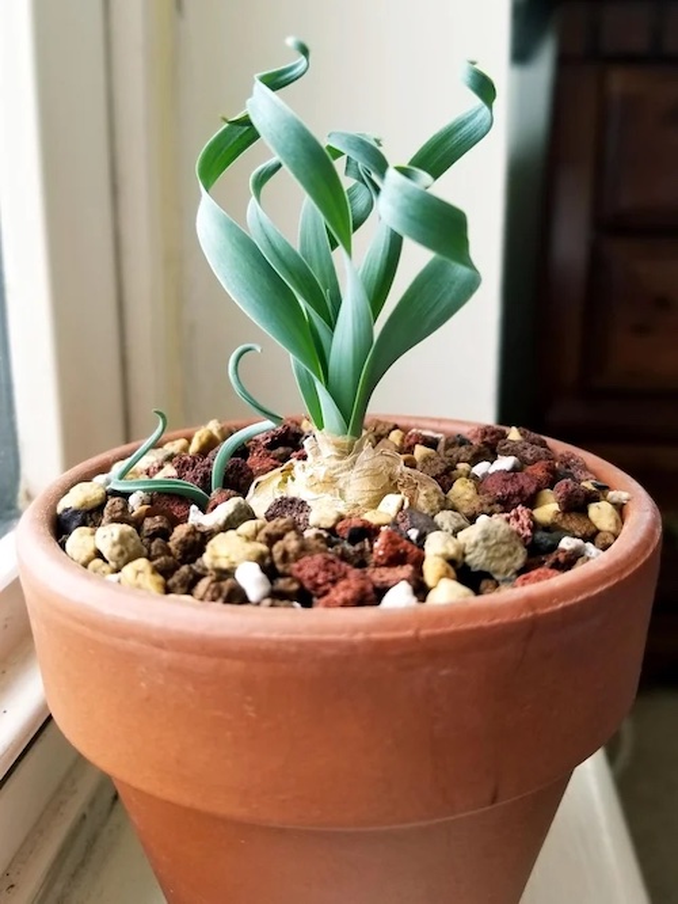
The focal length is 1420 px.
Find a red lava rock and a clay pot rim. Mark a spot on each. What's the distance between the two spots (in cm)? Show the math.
Red lava rock: pixel (320, 572), depth ≈ 28.4 cm
Clay pot rim: pixel (322, 620), depth ≈ 26.1 cm
Offset across the image ≈ 0.7 cm
Depth offset = 28.4 − 26.1 = 2.3 cm
Straight-line distance = √(offset across the image² + depth offset²) = √(0.7² + 2.3²) = 2.4 cm
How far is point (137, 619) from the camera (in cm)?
26.8
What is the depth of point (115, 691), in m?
0.277
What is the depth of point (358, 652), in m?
0.260
